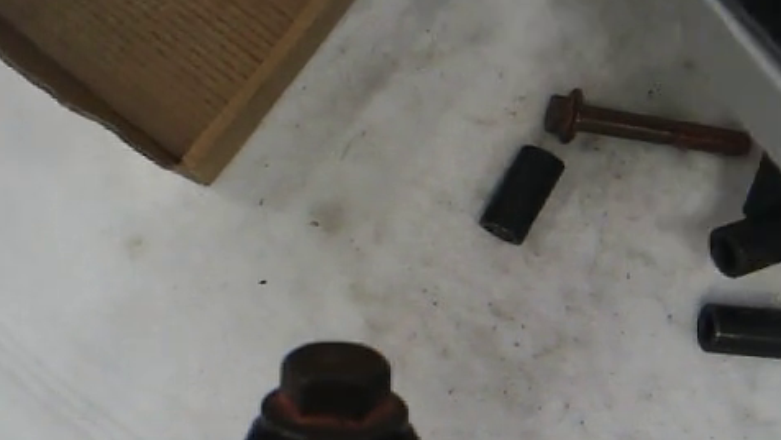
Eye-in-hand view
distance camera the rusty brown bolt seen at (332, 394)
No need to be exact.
Roughly 10 centimetres.

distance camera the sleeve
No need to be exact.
Roughly 29 centimetres.

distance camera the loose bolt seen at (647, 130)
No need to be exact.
Roughly 30 centimetres.

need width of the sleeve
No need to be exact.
Roughly 2 centimetres.

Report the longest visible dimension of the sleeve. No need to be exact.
Roughly 4 centimetres.

